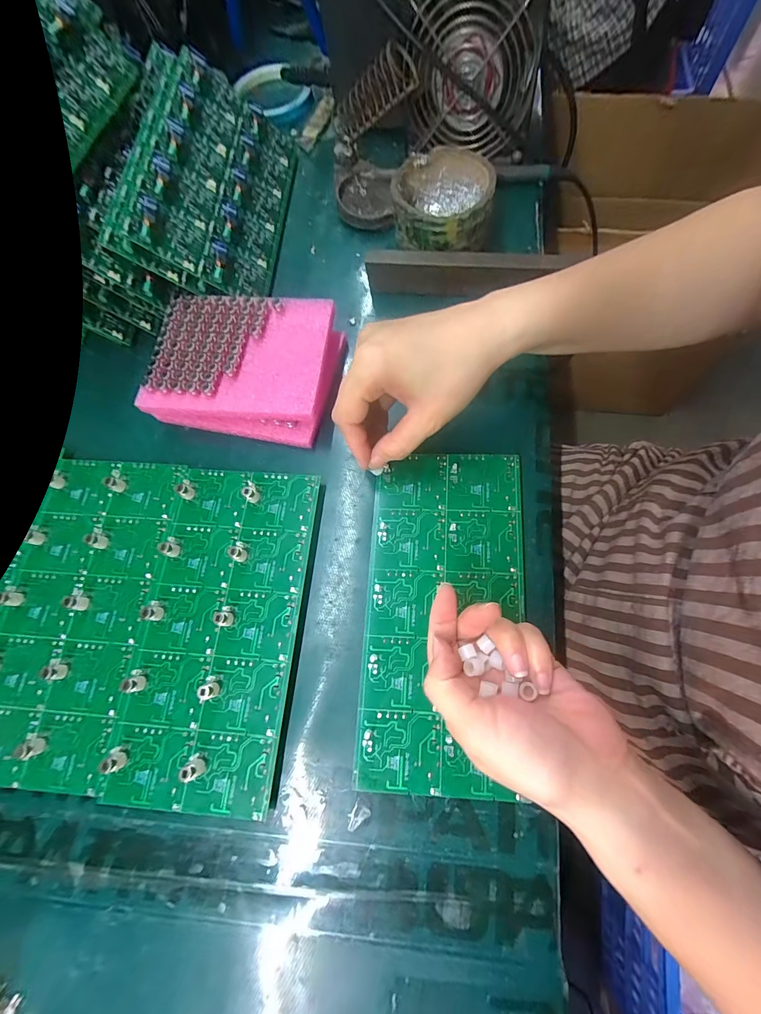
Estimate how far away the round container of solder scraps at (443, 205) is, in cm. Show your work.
Endpoints: (390, 189), (495, 189)
True size ≈ 9.5 cm
Size in pixels = 495 - 390 = 105 px
Focal length ≈ 370 px
Distance = focal length · true size / size in pixels = 370 · 9.5 / 105 = 33.5 cm
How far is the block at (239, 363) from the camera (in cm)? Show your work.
Endpoints: (148, 372), (338, 372)
True size ≈ 15.7 cm
Size in pixels = 338 - 148 = 190 px
Distance = focal length · true size / size in pixels = 370 · 15.7 / 190 = 30.6 cm
